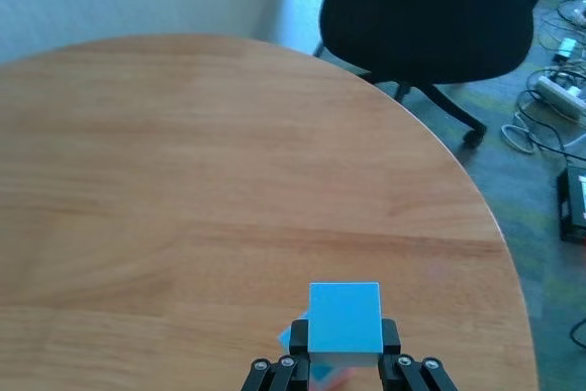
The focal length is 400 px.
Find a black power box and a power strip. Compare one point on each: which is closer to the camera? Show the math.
Black power box: pixel (584, 221), depth ≈ 110.2 cm
Power strip: pixel (556, 93), depth ≈ 138.1 cm
Compare the depths: 110.2 < 138.1
Answer: black power box
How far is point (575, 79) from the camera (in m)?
1.457
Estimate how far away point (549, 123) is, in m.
1.393
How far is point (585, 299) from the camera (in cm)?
105.9
